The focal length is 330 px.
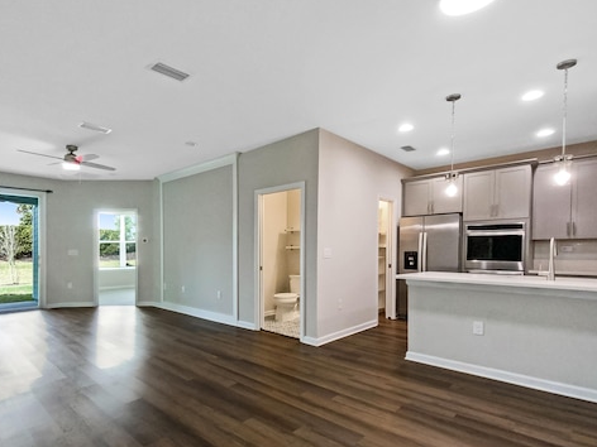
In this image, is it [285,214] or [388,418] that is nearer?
[388,418]

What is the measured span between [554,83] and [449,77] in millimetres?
1024

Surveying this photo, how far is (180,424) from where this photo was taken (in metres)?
2.16

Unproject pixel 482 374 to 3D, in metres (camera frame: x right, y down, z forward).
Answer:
(1.78, 1.50, 3.34)

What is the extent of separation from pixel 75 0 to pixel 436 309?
402 cm

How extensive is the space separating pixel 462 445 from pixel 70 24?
12.4ft

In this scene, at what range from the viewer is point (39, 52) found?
248 centimetres

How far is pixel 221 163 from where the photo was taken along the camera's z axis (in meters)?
5.66

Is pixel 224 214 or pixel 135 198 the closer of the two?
pixel 224 214

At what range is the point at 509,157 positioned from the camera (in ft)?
19.6

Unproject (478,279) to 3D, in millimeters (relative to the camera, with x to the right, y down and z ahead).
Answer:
(1761, 580, 3475)

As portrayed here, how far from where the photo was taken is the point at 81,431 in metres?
2.00

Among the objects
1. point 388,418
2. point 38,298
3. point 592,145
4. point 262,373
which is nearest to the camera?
point 388,418

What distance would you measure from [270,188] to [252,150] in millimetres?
760

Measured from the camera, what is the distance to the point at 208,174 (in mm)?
5946

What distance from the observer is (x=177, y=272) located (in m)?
6.47

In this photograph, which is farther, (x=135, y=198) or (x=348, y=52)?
(x=135, y=198)

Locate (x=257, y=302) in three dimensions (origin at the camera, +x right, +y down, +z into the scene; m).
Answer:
(-0.65, 1.22, 4.96)

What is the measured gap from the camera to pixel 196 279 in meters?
6.03

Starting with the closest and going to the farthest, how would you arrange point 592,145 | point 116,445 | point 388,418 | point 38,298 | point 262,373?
point 116,445, point 388,418, point 262,373, point 592,145, point 38,298

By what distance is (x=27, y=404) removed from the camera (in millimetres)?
2308

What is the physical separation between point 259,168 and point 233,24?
2.78m

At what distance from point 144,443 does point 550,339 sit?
11.2 feet
